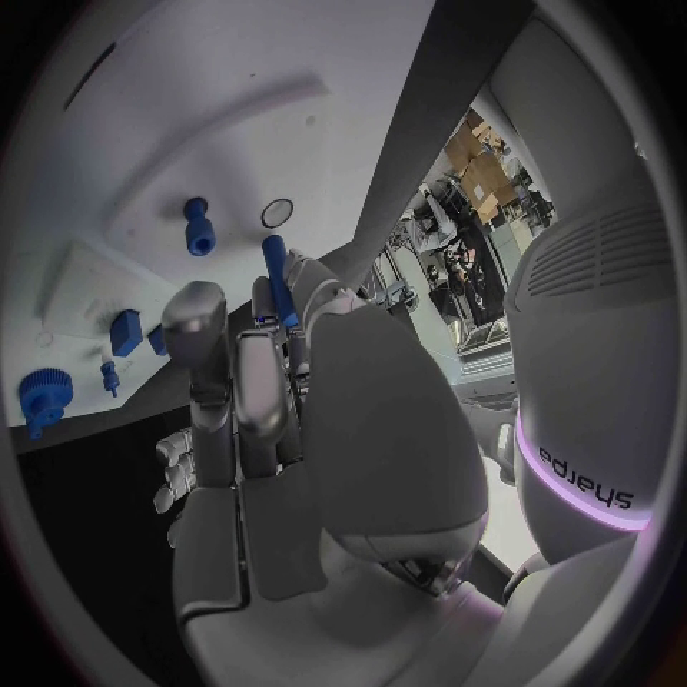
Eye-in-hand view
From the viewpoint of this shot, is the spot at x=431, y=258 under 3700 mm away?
yes
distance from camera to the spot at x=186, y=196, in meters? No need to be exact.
0.06 m
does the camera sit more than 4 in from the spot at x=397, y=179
yes
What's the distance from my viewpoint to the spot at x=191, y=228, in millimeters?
64 mm
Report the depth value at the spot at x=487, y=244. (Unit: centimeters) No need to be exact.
189 cm
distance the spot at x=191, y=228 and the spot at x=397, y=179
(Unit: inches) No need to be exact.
7 in
